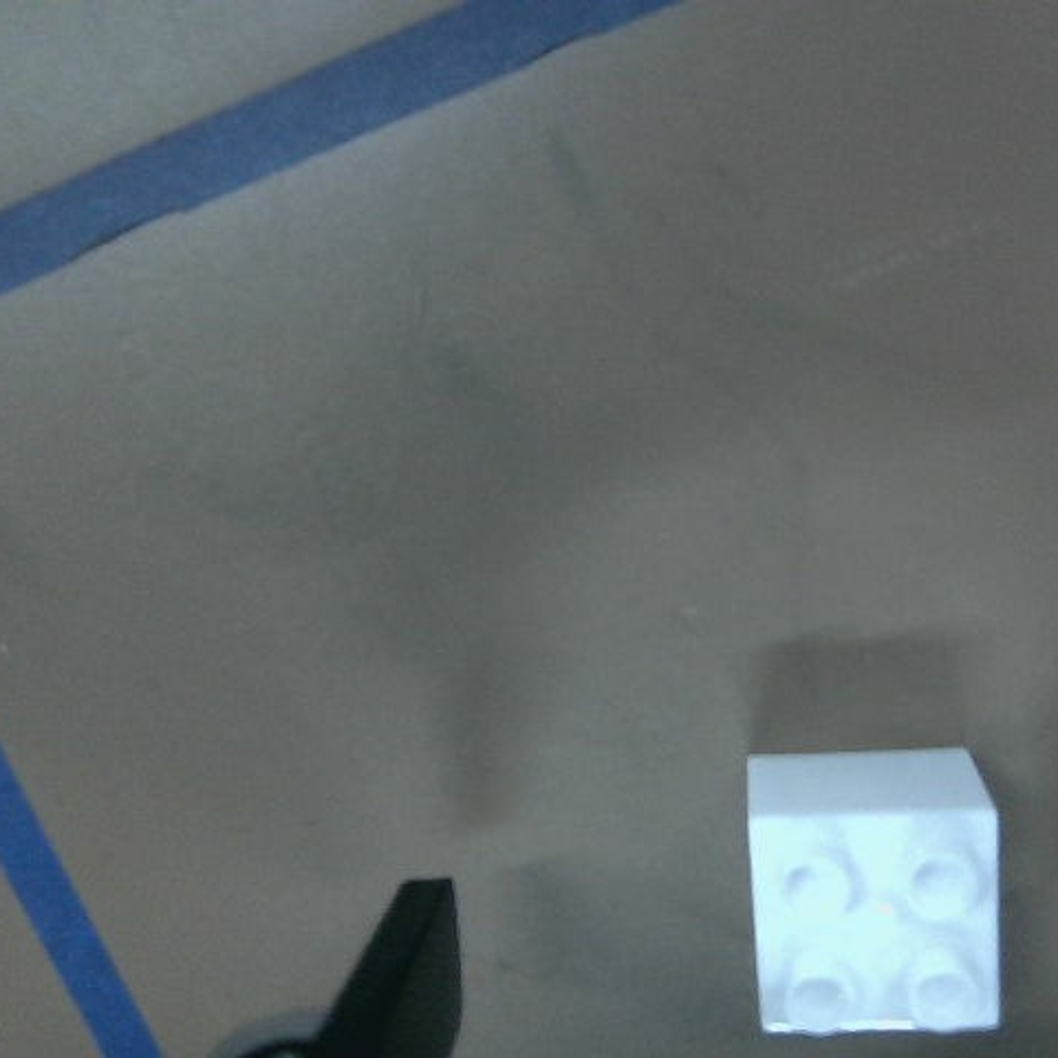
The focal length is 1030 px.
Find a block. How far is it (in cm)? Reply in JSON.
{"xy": [873, 889], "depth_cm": 13.2}
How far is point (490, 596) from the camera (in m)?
0.147
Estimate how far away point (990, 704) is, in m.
0.146
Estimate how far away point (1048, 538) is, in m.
0.140
